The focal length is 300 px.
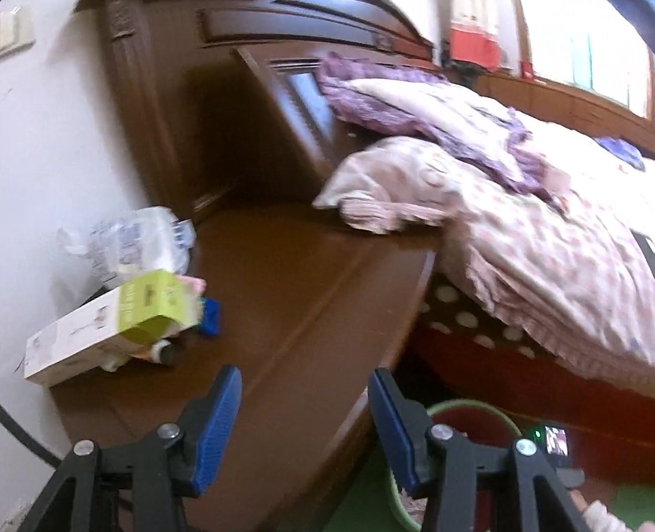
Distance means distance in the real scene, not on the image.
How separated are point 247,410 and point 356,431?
0.083 meters

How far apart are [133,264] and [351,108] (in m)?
0.475

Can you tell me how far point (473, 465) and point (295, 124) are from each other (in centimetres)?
48.0

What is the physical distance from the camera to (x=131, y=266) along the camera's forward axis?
0.892ft

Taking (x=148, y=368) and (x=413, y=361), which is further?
(x=413, y=361)

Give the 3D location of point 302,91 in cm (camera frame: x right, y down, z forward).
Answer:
(-3.8, -30.9, 46.3)

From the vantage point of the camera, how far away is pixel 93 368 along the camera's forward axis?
235 millimetres

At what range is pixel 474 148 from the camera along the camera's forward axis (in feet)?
1.609

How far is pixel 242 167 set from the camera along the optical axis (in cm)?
51.0

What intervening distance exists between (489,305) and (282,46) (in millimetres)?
554

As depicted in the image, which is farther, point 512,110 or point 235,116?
point 512,110

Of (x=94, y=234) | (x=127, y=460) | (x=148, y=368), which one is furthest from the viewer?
(x=94, y=234)

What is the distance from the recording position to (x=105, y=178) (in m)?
0.342

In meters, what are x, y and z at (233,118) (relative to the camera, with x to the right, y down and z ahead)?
(-0.154, -0.258, 0.453)

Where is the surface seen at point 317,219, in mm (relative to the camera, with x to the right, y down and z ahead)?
(-14, -67, 429)

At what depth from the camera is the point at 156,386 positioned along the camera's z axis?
0.218m

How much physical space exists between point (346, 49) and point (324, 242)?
1.871 feet

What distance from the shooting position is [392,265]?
32.1 cm

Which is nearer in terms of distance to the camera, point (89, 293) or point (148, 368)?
point (148, 368)

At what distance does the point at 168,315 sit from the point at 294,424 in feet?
0.420

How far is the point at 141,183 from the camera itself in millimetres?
399

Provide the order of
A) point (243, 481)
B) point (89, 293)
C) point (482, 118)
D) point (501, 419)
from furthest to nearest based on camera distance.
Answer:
point (482, 118), point (501, 419), point (89, 293), point (243, 481)

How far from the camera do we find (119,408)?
0.647ft
